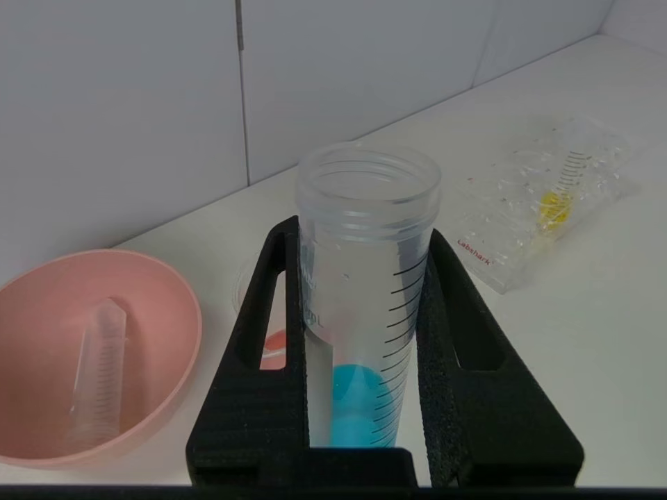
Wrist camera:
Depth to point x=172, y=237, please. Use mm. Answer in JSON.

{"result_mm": 437}

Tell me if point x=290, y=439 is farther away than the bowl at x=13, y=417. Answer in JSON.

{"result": false}

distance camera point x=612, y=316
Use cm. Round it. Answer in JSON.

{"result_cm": 42}

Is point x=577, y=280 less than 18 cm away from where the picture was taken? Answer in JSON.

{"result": false}

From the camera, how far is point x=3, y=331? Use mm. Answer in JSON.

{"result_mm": 293}

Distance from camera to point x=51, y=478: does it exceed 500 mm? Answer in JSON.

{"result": false}

